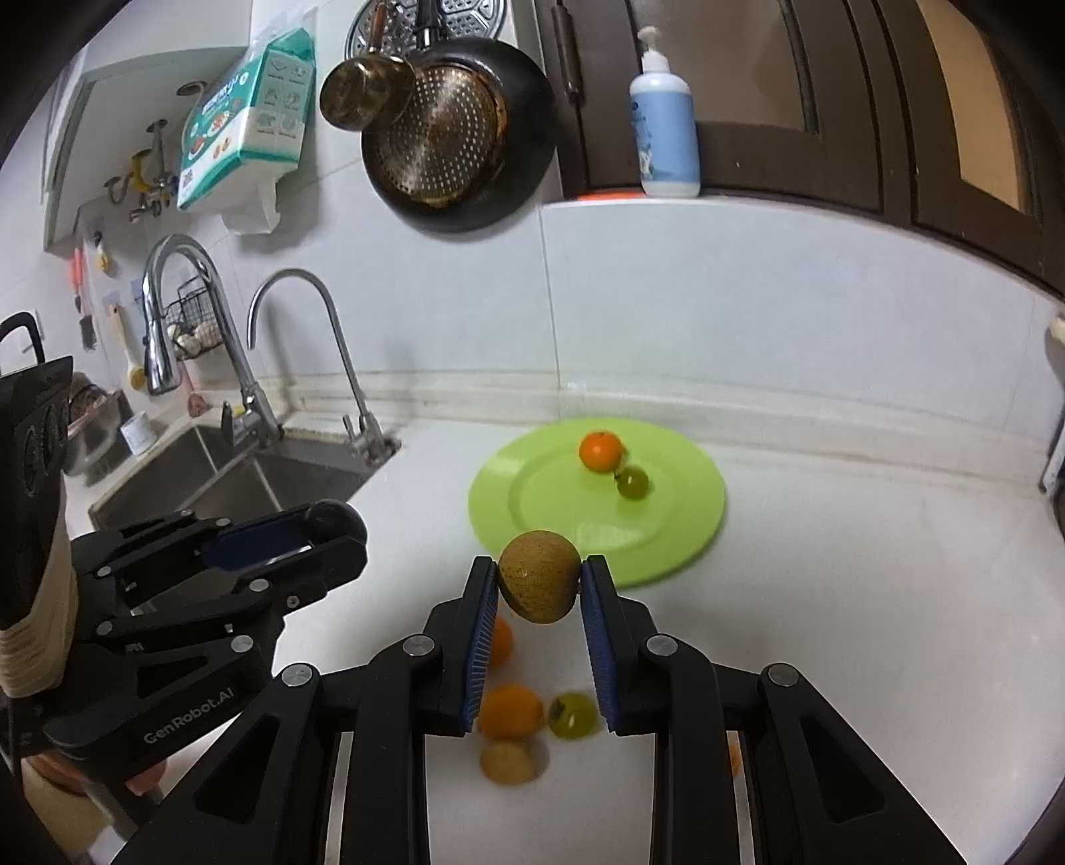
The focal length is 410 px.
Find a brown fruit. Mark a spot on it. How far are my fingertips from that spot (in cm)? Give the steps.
Where the fingertips would meet: pixel (541, 570), depth ≈ 12.9 cm
Brown fruit: pixel (540, 584), depth ≈ 10.6 cm
Forward = object depth - fingertip depth = 10.6 - 12.9 = -2.3 cm
Right of the fingertips ≈ -0.1 cm
Down from the fingertips ≈ -0.3 cm
Straight-line distance = √(forward² + right² + down²) = √((-2.3)² + (-0.1)² + (-0.3)²) = 2.3 cm
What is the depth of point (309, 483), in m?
0.477
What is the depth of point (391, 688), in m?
0.061
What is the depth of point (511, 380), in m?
0.482
